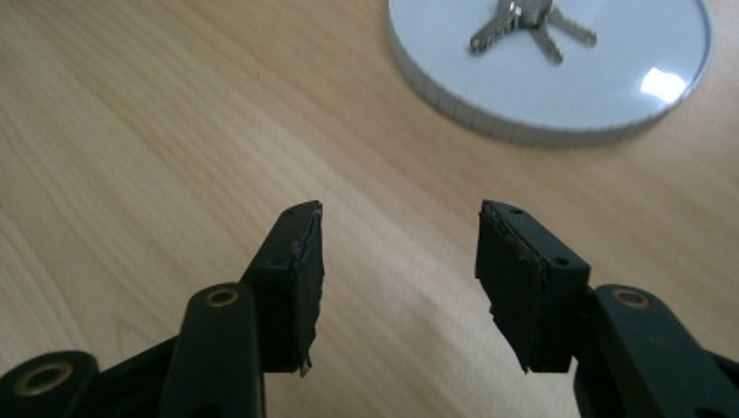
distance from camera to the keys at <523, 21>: 20 centimetres
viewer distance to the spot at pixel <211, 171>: 18 centimetres
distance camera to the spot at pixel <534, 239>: 8 centimetres
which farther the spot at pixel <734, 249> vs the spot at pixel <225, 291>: the spot at pixel <734, 249>
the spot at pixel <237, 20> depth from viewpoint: 22 centimetres
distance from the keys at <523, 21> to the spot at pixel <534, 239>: 16 centimetres
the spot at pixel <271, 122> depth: 19 centimetres
